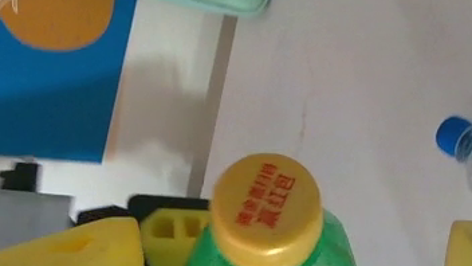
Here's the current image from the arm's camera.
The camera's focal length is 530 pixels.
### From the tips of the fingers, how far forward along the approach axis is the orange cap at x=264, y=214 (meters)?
Approximately 0.040 meters.

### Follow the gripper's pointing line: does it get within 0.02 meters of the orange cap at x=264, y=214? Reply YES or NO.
NO

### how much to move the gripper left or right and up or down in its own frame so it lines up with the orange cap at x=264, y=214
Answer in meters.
Left: 0.008 meters, down: 0.031 meters.

